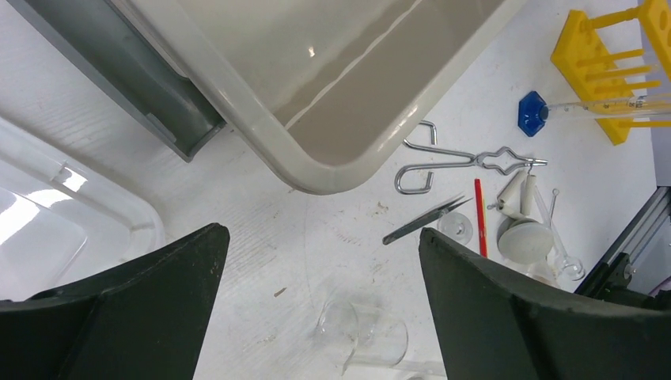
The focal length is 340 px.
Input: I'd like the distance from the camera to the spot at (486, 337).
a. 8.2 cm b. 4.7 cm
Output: a. 8.2 cm
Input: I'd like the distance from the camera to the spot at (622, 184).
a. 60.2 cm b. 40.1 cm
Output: a. 60.2 cm
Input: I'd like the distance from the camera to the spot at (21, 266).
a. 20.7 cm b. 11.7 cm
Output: a. 20.7 cm
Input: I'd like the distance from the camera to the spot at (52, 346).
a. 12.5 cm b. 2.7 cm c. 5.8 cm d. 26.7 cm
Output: c. 5.8 cm
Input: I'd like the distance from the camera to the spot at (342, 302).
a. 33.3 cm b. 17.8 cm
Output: a. 33.3 cm
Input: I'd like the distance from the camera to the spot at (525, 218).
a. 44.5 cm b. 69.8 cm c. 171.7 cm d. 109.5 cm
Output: a. 44.5 cm
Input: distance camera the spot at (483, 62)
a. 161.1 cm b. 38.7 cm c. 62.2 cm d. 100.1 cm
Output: b. 38.7 cm
